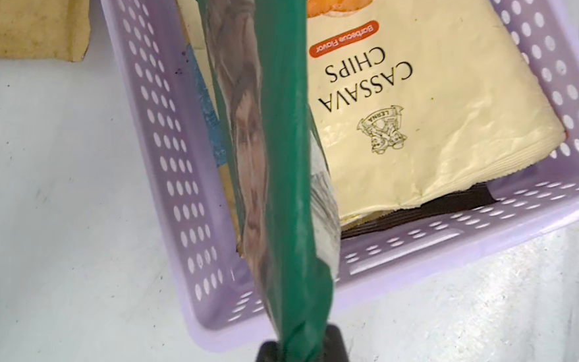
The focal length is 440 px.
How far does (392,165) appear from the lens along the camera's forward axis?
0.270m

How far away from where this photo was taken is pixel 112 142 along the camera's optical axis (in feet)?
1.088

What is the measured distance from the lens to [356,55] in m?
0.270

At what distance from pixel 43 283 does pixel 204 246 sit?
0.454 feet

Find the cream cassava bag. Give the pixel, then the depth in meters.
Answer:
(427, 64), 0.268 meters

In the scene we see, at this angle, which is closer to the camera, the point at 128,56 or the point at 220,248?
the point at 128,56

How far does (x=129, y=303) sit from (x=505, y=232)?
9.91 inches

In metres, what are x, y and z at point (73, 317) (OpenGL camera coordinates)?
(-0.158, -0.090, -0.333)

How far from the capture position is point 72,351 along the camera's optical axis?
33.4 cm

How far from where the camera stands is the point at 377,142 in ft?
0.887

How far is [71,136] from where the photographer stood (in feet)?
1.089

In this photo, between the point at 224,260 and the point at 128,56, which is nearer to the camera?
the point at 128,56

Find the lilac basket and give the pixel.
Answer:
[475,214]

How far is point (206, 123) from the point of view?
32.2 centimetres

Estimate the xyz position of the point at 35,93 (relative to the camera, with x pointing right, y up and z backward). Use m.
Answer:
(-0.200, 0.065, -0.332)

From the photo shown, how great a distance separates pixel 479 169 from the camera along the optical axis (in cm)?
26.9

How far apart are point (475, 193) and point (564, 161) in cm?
5.3

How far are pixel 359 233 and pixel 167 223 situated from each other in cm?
12.4

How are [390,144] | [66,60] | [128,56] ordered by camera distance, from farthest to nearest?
1. [66,60]
2. [390,144]
3. [128,56]
